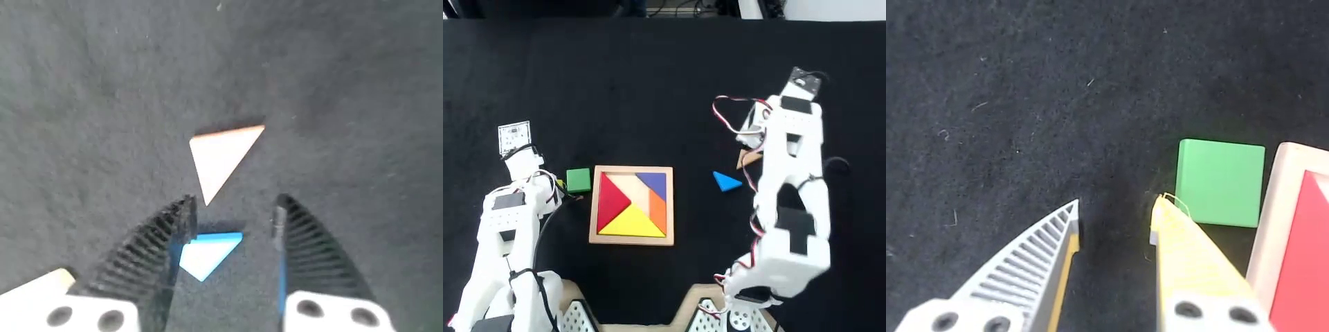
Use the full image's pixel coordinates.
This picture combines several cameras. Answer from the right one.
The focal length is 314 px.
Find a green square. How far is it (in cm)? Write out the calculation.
Pixel: (1222, 181)
Endpoints: (1176, 179), (1261, 186)
Apparent span = √((1261 - 1176)² + (186 - 179)²) = 85 px
Real span ≈ 3.5 cm
Depth = focal length × real span / apparent span = 314 × 3.5 / 85 = 12.9 cm
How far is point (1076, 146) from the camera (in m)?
0.138
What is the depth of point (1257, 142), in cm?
14.0
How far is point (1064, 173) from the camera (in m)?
0.137
